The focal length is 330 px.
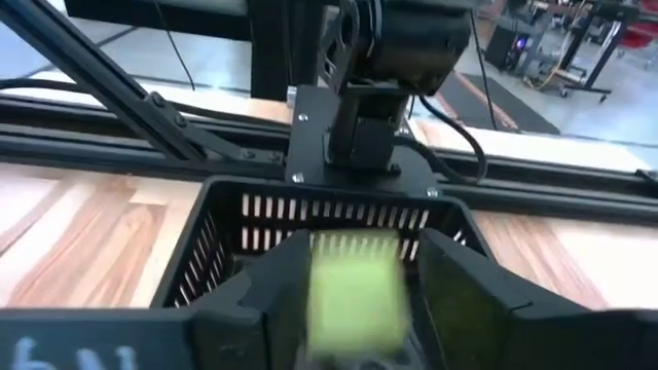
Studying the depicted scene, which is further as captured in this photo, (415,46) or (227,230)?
(227,230)

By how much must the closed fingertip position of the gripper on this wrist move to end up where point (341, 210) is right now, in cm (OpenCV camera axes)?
(-0.6, -0.5, 9.4)

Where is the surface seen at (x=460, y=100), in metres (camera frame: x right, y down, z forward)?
(1.024, -0.714, 2.703)

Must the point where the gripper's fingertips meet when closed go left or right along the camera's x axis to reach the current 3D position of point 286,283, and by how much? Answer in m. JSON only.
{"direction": "left", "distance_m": 0.021}

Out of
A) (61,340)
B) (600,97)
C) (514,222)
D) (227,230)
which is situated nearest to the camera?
(61,340)

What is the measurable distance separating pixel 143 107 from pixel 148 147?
38mm

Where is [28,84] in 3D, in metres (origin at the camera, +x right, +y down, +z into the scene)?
(-0.243, -0.082, 0.262)

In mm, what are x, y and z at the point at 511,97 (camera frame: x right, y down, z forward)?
(1565, -802, 2925)

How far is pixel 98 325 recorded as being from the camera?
3.5 cm

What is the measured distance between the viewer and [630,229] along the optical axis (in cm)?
27.7

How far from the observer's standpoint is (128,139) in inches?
10.16

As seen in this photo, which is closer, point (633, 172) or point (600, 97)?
point (633, 172)

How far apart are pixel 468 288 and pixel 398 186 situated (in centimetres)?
13.6

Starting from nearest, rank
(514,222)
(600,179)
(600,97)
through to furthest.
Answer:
(514,222) → (600,179) → (600,97)

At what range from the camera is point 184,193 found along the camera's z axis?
0.224 m

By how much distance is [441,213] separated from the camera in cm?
20.6

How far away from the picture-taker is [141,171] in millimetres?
237

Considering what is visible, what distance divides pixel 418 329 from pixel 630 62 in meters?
5.544

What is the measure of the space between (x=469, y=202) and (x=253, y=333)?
0.820 ft

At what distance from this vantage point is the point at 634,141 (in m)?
2.529

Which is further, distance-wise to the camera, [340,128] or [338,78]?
[340,128]

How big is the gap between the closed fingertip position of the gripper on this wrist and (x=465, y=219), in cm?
10.1

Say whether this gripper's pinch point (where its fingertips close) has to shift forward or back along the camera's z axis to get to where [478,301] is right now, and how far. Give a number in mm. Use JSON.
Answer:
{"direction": "back", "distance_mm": 39}

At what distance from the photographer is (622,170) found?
362 millimetres

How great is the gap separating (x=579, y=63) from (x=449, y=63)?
4527mm

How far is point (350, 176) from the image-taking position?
0.679 feet

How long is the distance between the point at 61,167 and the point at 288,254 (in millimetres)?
236
